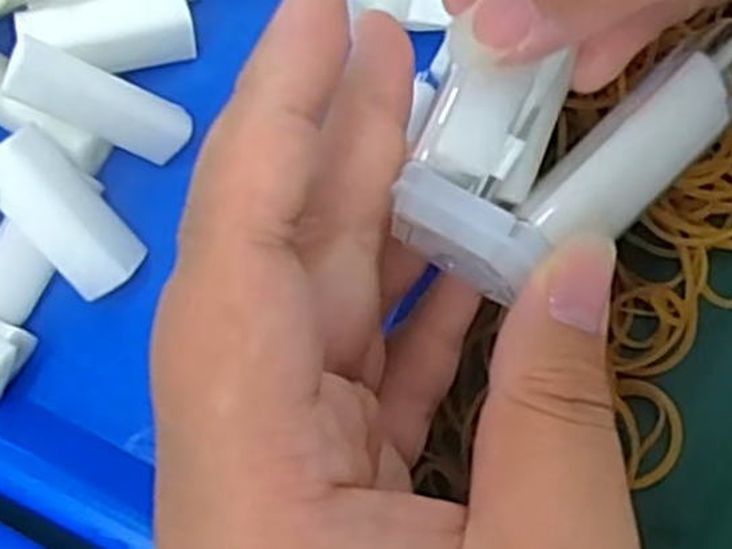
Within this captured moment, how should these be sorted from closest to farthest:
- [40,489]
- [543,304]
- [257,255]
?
[257,255] → [543,304] → [40,489]

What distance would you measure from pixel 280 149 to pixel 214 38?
0.490 ft

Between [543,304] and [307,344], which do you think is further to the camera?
[543,304]

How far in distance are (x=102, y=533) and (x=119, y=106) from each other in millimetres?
106

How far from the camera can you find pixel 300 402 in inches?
5.18

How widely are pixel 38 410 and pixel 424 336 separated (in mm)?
110

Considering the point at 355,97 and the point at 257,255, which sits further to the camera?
the point at 355,97

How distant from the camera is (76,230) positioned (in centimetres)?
23.2

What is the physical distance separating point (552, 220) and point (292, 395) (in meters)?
0.059

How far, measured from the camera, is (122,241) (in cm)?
23.9

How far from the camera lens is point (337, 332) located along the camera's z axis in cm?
16.0

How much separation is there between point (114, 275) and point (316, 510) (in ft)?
0.410

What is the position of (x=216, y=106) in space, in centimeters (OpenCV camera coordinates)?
(-4.5, -5.0, 27.4)

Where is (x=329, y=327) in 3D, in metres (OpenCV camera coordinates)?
(-0.006, 0.009, 0.159)

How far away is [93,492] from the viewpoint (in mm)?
219

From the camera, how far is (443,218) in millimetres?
161

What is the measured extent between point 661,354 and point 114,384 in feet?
0.482

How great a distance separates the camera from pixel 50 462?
222mm

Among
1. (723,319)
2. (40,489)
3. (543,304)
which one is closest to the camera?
(543,304)

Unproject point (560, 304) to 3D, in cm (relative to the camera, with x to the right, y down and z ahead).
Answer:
(3.4, 0.5, 15.6)

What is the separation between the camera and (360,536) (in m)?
0.132

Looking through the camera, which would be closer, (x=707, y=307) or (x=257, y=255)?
(x=257, y=255)

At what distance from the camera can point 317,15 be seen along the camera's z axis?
0.141m
